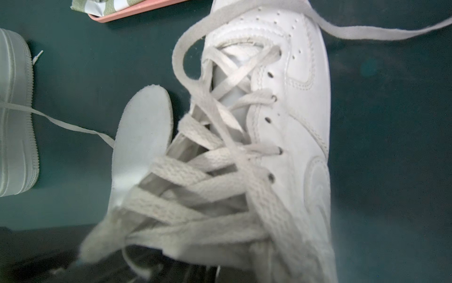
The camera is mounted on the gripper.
Q1. the depth at the shoe seen at (248, 138)? (in m) No need to be exact. Just the number.
A1. 0.07

Q2. How far must I translate sideways so my jaws align with the shoe seen at (248, 138)? (in m) No need to be exact. Just the number. Count right as positive.
A2. +0.01

